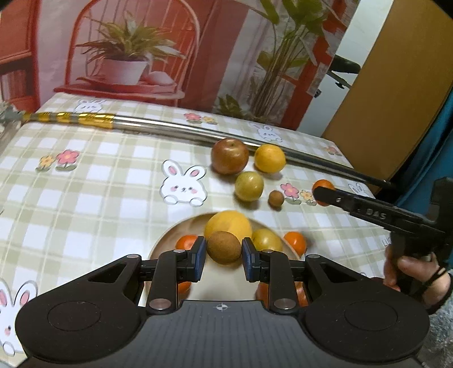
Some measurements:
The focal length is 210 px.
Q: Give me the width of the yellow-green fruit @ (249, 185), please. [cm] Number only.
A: 4.4
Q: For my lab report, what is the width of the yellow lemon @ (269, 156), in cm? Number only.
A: 6.0
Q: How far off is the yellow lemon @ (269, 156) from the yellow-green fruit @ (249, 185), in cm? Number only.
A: 9.7
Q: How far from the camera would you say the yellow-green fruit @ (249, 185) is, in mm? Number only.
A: 316
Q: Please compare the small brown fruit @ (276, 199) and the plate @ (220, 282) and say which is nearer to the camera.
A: plate
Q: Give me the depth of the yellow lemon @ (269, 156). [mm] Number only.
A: 380
